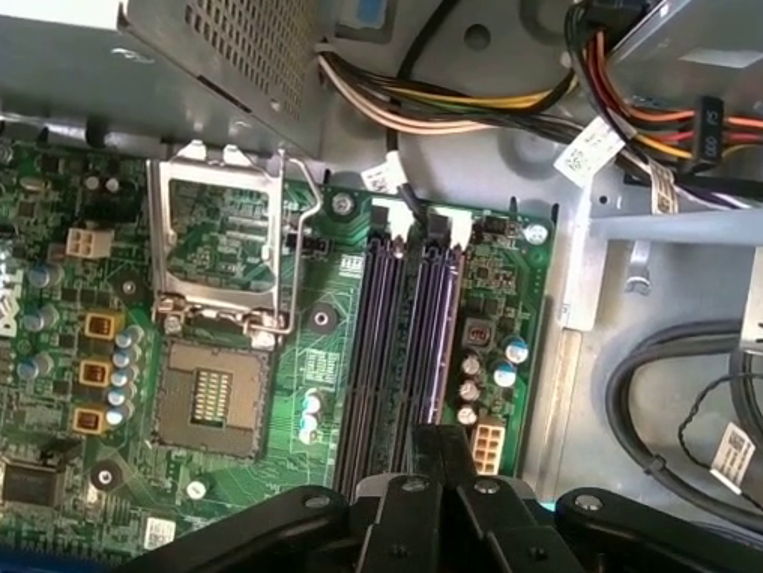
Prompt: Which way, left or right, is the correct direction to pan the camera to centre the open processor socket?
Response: Left.

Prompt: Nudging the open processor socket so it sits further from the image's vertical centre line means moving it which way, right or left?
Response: Left.

